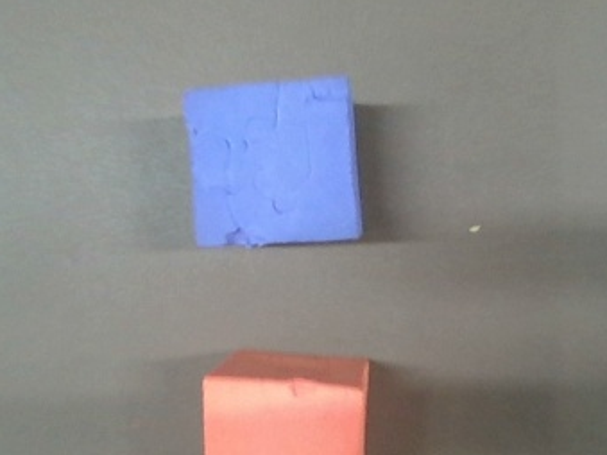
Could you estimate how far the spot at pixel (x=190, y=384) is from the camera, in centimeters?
32.7 centimeters.
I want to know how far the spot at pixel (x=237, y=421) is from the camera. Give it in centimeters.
26.3 centimeters.
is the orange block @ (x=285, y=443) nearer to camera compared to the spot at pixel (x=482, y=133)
Yes.
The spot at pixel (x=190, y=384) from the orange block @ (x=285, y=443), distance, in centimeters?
8.1 centimeters.
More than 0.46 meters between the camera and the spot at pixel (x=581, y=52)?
No.
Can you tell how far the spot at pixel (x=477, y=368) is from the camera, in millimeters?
312 millimeters.
